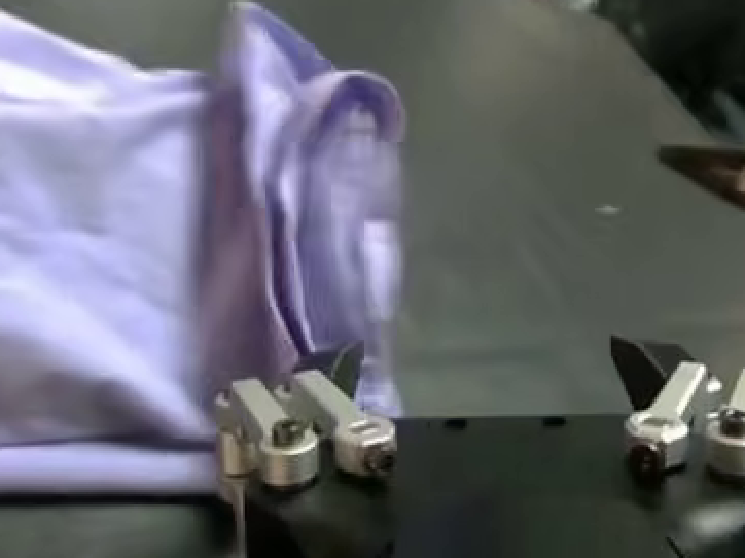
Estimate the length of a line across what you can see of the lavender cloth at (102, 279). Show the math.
Actual span ≈ 15.6 cm
Opposite edges: (102, 54), (102, 493)
Span in pixels = 493 - 54 = 439 px
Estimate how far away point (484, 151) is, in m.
0.484
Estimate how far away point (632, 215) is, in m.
0.535
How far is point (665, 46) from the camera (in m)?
2.835
